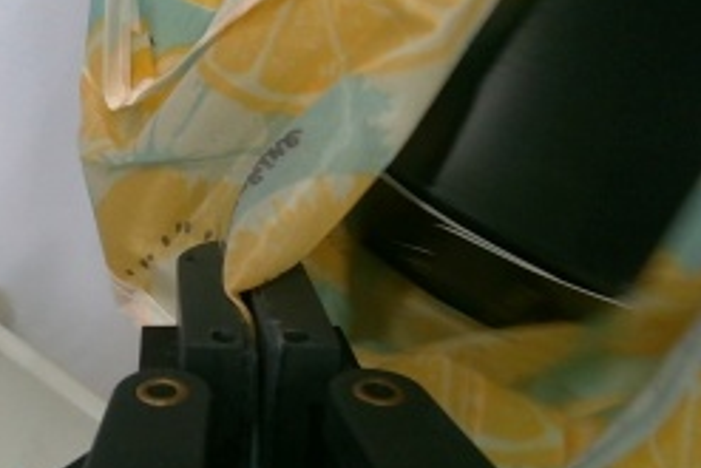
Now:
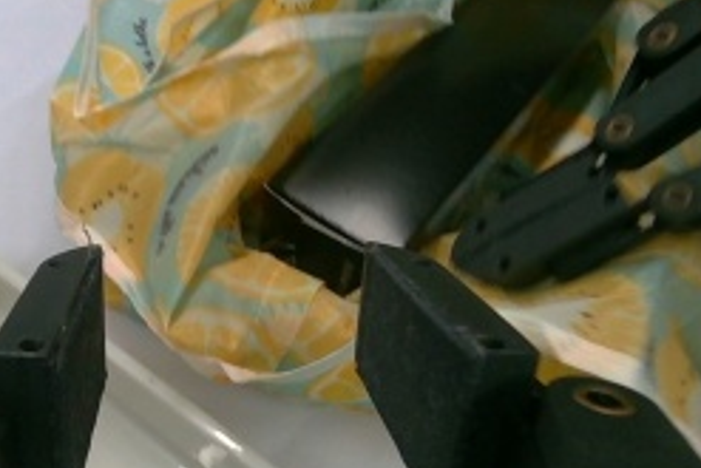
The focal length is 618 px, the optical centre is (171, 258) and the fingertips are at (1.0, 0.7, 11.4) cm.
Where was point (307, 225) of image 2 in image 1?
[455, 234]
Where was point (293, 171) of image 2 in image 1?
[445, 157]
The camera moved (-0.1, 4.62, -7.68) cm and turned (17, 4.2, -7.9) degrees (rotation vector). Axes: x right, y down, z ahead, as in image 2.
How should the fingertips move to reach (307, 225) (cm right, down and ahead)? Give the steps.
Same point in image 1: (455, 234)
Lens distortion: small
Without the rotation = (455, 234) rotated by (-17, -4.2, 7.9) degrees = (400, 456)
Disparity in y = 456 − 225 = 231 px
Pixels from centre = 456 − 258 = 198 px
Depth = (focal length × move down − pixels from centre × move ahead) ÷ disparity = (618 × 4.62 − 198 × (-7.68)) ÷ 231 = (2855.16 − (-1520.64)) ÷ 231 = 4375.8 ÷ 231 = 18.9 cm
Right of the camera = (x − centre x) × depth ÷ focal length = (307 − 171) × 18.9 ÷ 618 = 4.2 cm
Down from the camera = (y − centre y) × depth ÷ focal length = (225 − 258) × 18.9 ÷ 618 = -1.0 cm
From the fingertips = (right, down, depth) − fingertips = (4.2, -1.0, 18.9) − (1.0, 0.7, 11.4) = (3.2, -1.7, 7.5) cm
Would closing now pinch that exact spot? no
